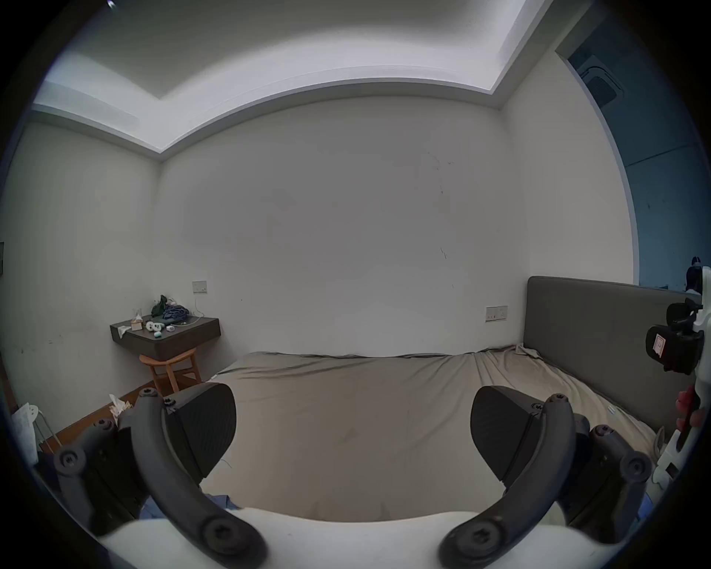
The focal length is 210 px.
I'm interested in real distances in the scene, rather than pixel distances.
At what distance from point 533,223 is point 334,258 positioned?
139.4 cm

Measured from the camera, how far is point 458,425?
602mm

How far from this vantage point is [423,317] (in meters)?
1.261

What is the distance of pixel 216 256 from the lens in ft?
4.474

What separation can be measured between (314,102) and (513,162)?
1.551 m

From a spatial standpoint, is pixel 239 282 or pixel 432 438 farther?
pixel 239 282

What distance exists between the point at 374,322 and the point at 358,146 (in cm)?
115.9

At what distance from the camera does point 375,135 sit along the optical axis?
1179 mm

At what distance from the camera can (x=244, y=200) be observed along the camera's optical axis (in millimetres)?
1305

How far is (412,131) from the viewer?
1.152 m

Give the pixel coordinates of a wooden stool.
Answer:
(172, 369)

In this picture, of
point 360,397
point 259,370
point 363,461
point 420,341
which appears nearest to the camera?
point 363,461

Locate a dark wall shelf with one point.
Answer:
(170, 339)

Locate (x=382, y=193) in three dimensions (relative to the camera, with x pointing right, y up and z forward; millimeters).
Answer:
(163, 568, 1216)

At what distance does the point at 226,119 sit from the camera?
1146mm

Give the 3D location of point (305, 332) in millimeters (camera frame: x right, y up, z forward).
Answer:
(-331, -310, 1343)

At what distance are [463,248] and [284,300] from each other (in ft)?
3.933

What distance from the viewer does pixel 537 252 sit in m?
1.063

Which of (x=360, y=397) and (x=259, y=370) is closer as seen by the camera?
(x=360, y=397)
